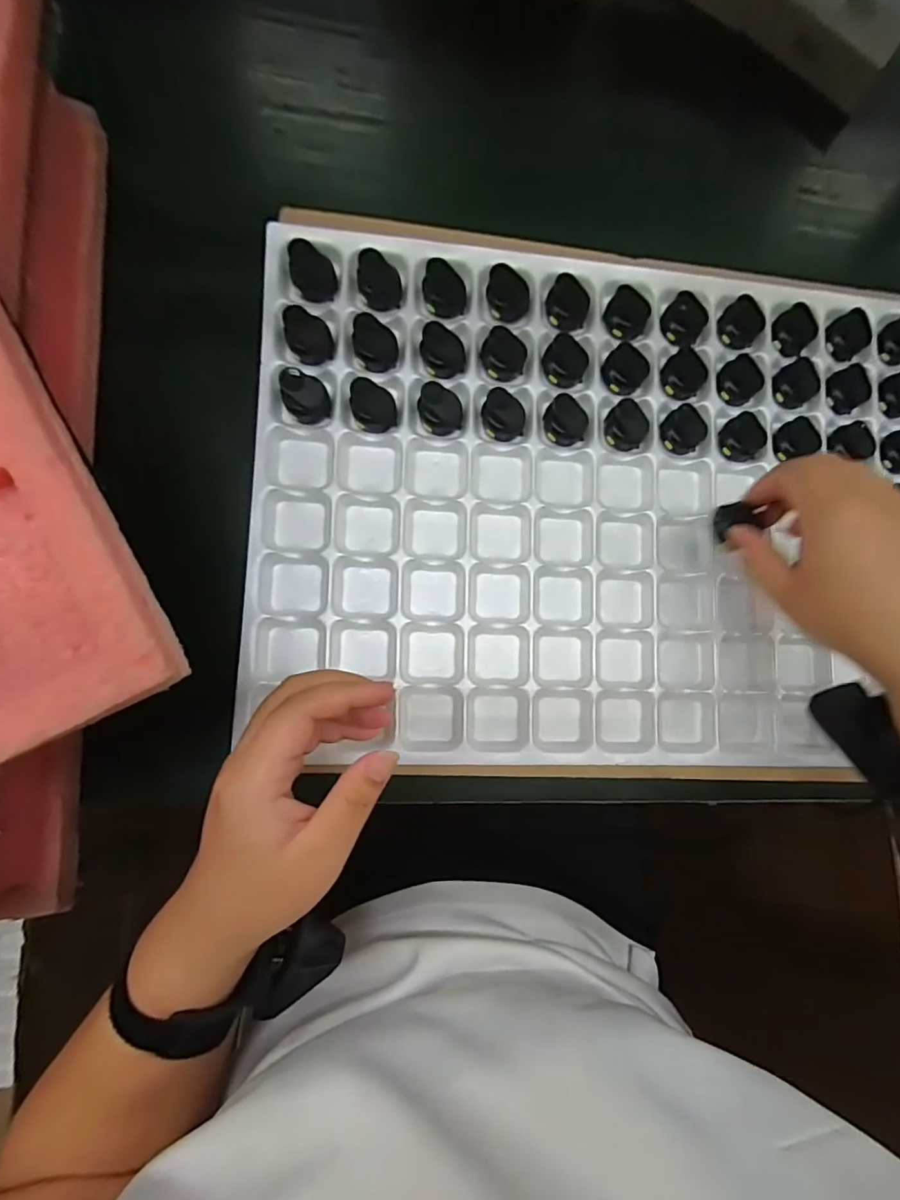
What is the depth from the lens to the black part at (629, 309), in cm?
36.4
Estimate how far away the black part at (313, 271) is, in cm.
34.1
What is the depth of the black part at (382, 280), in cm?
34.6
